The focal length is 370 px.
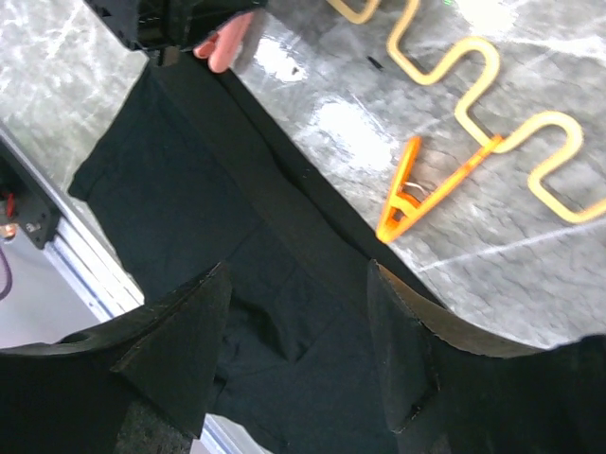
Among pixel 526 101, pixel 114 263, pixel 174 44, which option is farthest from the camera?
pixel 114 263

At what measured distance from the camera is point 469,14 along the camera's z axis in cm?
17.1

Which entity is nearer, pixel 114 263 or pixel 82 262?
pixel 114 263

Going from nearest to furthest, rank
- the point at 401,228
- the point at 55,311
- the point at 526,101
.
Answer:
the point at 526,101 → the point at 401,228 → the point at 55,311

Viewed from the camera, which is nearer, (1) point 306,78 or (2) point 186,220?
(1) point 306,78

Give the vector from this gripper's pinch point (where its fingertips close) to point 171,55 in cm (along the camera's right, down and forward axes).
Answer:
(-5.1, -8.7, 0.0)

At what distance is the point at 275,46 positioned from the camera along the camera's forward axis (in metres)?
0.222

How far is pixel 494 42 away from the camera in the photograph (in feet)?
0.557

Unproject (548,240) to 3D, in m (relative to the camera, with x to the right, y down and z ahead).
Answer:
(0.119, 0.008, 0.184)

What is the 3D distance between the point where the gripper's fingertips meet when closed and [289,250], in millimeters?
103

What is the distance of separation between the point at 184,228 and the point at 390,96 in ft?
0.623

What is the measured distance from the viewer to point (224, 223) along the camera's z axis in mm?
275

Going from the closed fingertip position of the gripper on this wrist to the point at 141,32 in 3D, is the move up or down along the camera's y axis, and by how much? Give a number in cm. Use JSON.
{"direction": "up", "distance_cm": 9.0}

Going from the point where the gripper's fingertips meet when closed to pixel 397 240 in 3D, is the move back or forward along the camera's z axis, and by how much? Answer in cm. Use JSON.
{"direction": "forward", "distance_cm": 7.2}

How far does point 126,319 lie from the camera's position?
0.294 feet

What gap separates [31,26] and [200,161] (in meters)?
0.215

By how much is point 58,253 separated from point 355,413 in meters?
0.366

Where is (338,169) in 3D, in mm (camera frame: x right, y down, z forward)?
(17, -33, 226)

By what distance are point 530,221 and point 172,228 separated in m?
0.254

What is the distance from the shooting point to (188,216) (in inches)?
11.50

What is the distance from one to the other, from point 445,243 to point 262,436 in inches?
9.58

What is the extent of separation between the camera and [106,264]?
1.246 ft

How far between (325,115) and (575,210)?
13.8cm

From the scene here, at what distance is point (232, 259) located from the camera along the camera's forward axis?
282 mm

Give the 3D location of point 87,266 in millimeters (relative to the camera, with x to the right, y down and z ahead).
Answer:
(-242, 45, 401)

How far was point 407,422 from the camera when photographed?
0.084 meters
